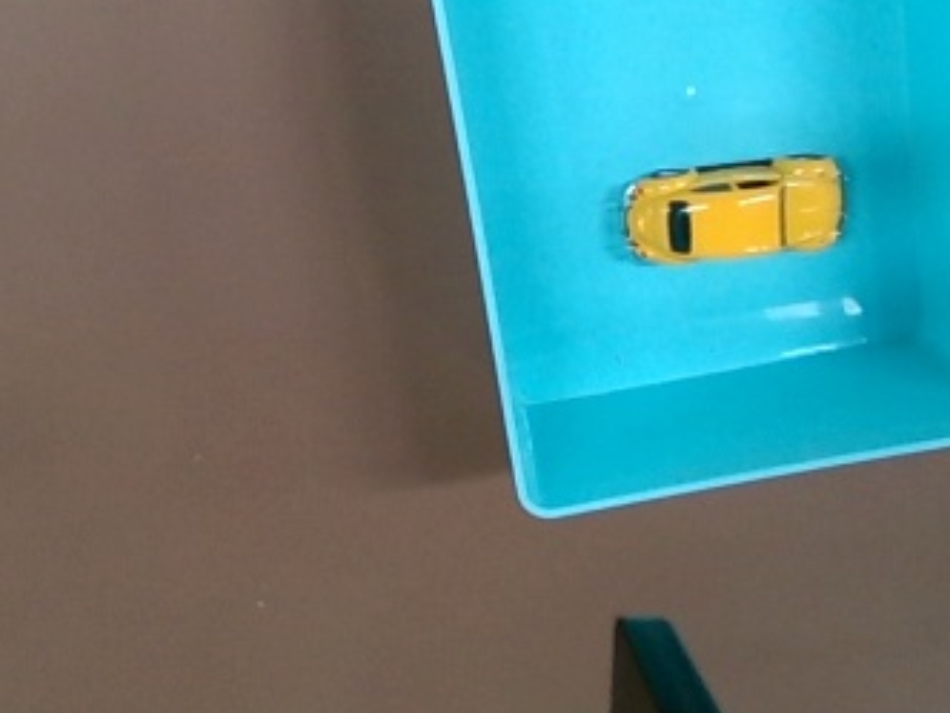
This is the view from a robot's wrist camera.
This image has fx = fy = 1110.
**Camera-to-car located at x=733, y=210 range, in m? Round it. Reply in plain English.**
From where the picture was taken, the car located at x=733, y=210 is about 0.54 meters away.

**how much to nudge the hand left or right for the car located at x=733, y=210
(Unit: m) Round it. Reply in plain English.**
For the fingers to line up with the car located at x=733, y=210, the hand should shift 0.19 meters right.

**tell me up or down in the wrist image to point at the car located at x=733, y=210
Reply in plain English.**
The gripper, to aim squarely at the car located at x=733, y=210, must move in the image up.

